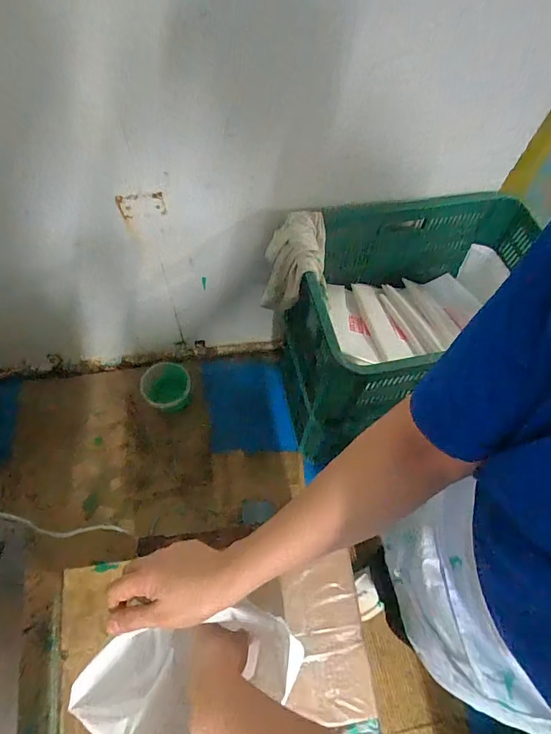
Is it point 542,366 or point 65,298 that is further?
point 65,298

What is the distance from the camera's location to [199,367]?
4.415ft

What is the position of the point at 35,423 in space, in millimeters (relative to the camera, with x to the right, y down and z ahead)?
(-702, 165, 1226)

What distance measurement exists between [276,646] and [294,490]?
2.590ft

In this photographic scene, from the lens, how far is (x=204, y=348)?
52.52 inches

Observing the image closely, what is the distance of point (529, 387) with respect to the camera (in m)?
0.236

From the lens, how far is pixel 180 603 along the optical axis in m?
0.366

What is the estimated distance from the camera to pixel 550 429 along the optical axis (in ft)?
0.754

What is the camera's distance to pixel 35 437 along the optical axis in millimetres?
1210

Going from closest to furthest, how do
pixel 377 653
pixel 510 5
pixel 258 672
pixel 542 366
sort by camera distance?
pixel 542 366 → pixel 258 672 → pixel 510 5 → pixel 377 653

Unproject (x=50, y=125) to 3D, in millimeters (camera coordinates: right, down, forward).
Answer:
(-371, -398, 692)

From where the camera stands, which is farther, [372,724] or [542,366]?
[372,724]

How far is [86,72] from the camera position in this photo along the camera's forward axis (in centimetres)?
62.9

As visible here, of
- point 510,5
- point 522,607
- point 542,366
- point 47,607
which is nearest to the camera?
point 542,366

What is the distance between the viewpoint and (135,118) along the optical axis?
70.0 centimetres

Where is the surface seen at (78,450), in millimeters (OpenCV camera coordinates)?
(-560, 237, 1193)

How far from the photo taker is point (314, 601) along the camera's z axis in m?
0.596

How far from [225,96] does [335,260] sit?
0.462 metres

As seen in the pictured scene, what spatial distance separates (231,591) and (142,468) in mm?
910

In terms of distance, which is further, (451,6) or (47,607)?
(47,607)

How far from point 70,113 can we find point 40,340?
68.6 centimetres

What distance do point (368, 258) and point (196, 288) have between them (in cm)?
44.6

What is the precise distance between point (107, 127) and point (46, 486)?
3.031 ft
